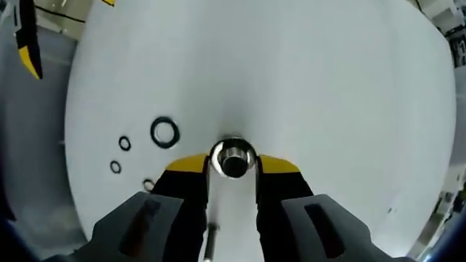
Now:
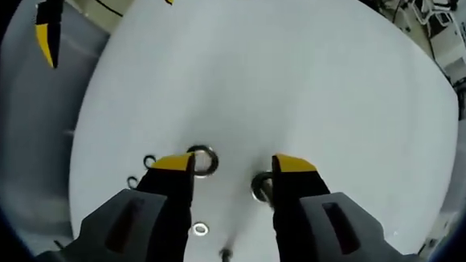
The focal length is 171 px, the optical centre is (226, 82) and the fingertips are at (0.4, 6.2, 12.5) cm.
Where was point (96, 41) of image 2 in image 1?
[67, 50]
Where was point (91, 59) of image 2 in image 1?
[66, 67]
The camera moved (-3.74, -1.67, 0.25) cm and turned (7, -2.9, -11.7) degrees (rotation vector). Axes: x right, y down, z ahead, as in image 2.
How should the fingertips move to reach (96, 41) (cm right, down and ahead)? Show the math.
Match in image 1: (67, 50)
Lens distortion: too large to triangulate
Estimated depth ~ 19.9 cm
Right of the camera ~ -19.8 cm
Down from the camera ~ -6.2 cm
Offset = (right, down, depth) - fingertips = (-19.8, -6.2, 19.9) - (0.4, 6.2, 12.5) = (-20.2, -12.4, 7.4) cm
Between the fingers? no
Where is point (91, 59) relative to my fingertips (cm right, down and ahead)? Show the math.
Match in image 1: (66, 67)
Lens distortion: too large to triangulate
Estimated depth ~ 19.8 cm
Right of the camera ~ -20.4 cm
Down from the camera ~ -3.4 cm
Offset = (right, down, depth) - fingertips = (-20.4, -3.4, 19.8) - (0.4, 6.2, 12.5) = (-20.8, -9.6, 7.3) cm
Between the fingers? no
